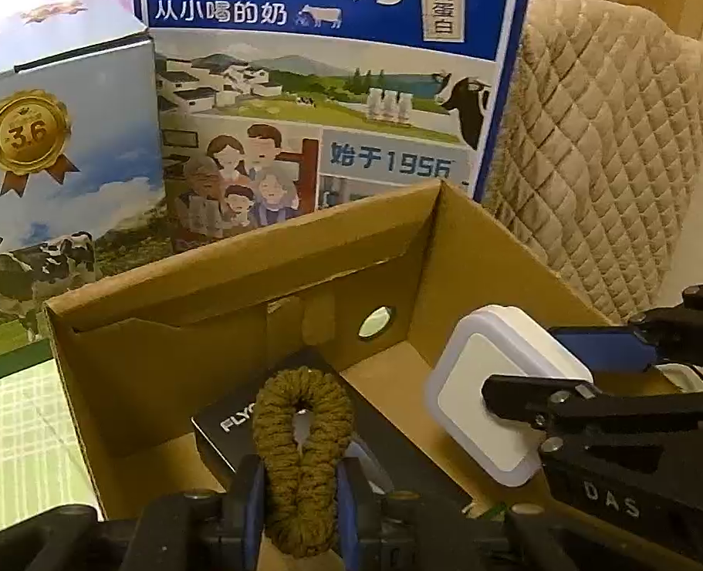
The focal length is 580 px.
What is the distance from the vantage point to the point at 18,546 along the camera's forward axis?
72 millimetres

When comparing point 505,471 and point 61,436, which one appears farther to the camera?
point 61,436

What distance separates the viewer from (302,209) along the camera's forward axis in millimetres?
388

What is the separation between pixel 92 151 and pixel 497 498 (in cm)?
28.7

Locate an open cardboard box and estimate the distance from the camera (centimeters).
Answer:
(237, 279), 26.1 centimeters

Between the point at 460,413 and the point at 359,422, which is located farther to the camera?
the point at 359,422

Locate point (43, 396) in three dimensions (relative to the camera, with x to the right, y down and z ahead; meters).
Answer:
(-0.197, 0.069, 0.327)

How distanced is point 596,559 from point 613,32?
1.783ft

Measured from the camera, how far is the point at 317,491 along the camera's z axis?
5.63 inches

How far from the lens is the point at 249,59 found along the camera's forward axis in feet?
1.050

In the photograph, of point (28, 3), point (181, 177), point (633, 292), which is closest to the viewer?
point (181, 177)

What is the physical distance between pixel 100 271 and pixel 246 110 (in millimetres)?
134

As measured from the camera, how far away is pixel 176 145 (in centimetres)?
36.4

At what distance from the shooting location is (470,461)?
315mm

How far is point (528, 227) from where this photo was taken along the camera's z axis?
545 millimetres

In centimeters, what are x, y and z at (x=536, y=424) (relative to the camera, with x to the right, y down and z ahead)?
(6.7, 4.9, 19.6)

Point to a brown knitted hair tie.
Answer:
(302, 449)

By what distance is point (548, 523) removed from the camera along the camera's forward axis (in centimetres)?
8.8

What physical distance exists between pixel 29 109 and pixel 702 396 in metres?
0.302
